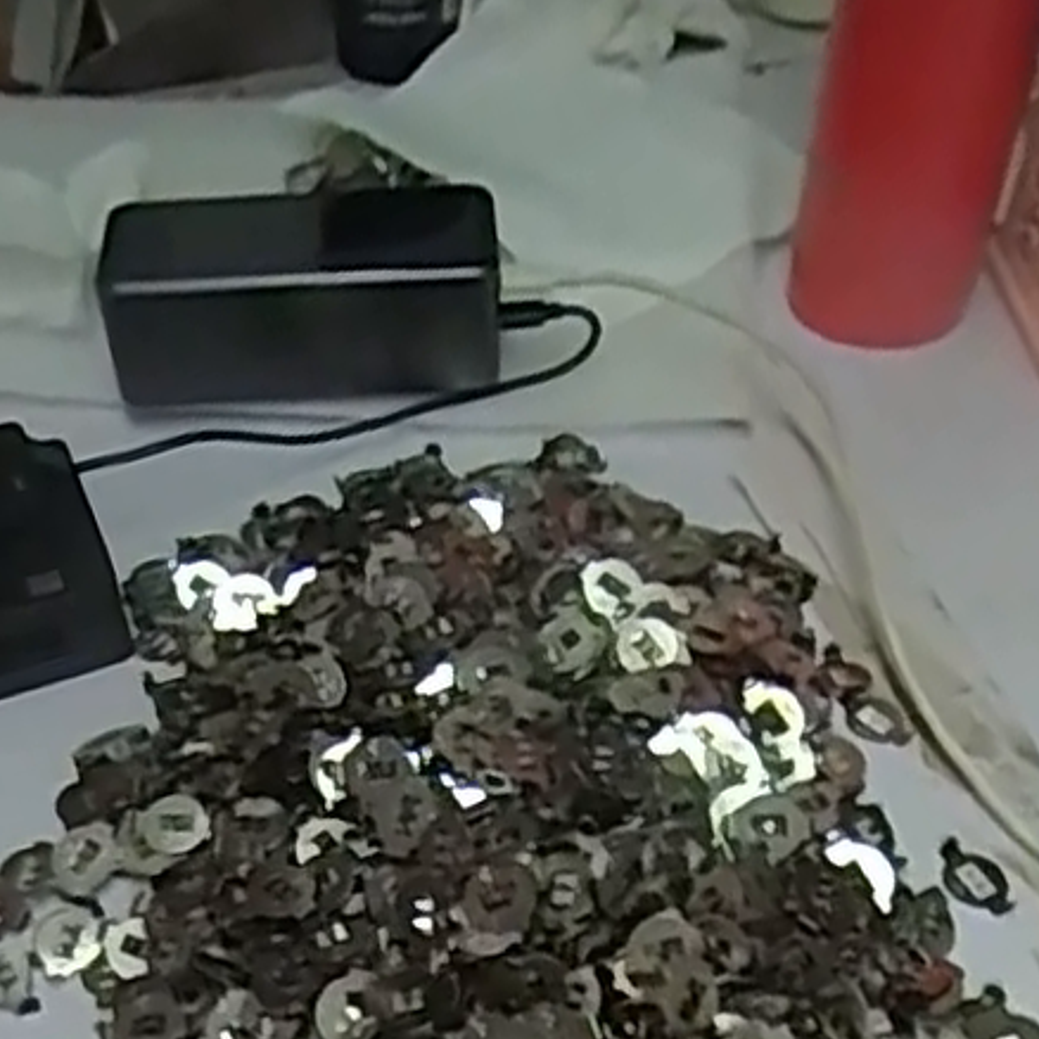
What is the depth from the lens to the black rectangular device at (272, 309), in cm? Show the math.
Edge pixels: (97, 301), (500, 283)
Actual size parallel to the image plane ≈ 13.6 cm
Size in pixels = √((500 − 97)² + (301 − 283)²) = 403 px
Focal length ≈ 1480 px
Distance from the camera = focal length × actual size ÷ size in pixels = 1480 × 13.6 ÷ 403 = 49.9 cm
